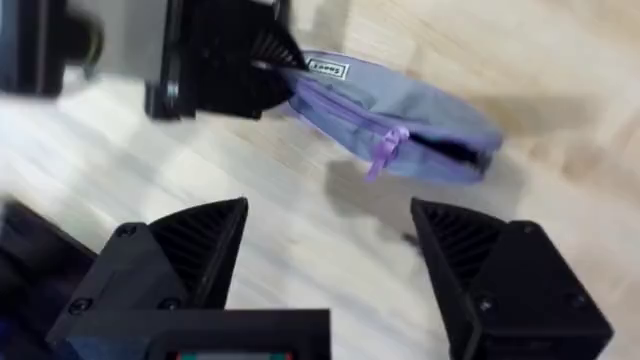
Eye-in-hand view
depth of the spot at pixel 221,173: 17 inches
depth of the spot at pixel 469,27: 14 inches
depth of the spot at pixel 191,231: 6 inches
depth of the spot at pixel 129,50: 8 inches
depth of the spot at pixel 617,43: 13 inches
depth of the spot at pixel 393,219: 16 inches
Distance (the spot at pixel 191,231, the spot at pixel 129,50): 4 inches
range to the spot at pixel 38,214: 20 inches
